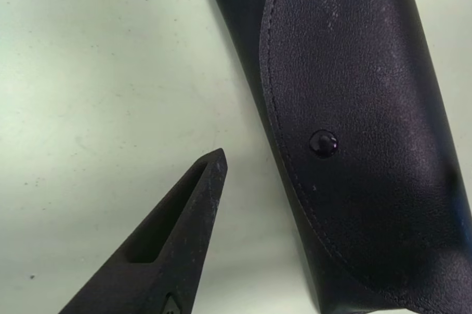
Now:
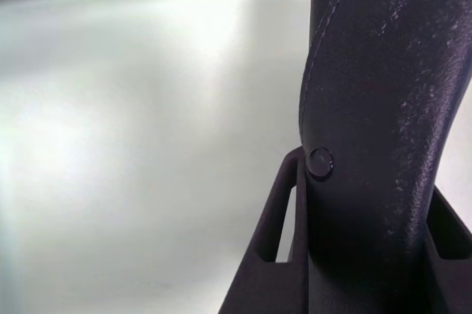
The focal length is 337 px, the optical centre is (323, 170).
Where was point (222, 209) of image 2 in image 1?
[106, 168]
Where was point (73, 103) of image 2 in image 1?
out of view
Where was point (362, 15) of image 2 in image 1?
moved
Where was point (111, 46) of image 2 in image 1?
out of view
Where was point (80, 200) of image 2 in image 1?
out of view
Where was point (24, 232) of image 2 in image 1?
out of view
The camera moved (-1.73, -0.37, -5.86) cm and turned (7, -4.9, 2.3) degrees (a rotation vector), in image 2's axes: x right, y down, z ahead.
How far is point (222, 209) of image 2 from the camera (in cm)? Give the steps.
Same point in image 1: (106, 168)
Lens distortion: small
Corrected for the turn = (106, 168) rotated by (-7, 4.9, -2.3) degrees = (144, 216)
Disparity in x = 144 - 222 = -78 px
Pixels from centre = 144 - 323 = -179 px
Depth = (focal length * move right - pixels from centre * move ahead) / disparity = (337 * (-1.73) - (-179) * (-5.86)) / (-78) = (-583.01 - 1048.94) / (-78) = -1631.95 / (-78) = 20.9 cm
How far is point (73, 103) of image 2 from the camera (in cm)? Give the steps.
Same point in image 1: out of view, so can't triangulate
Estimated depth ≈ 20.4 cm
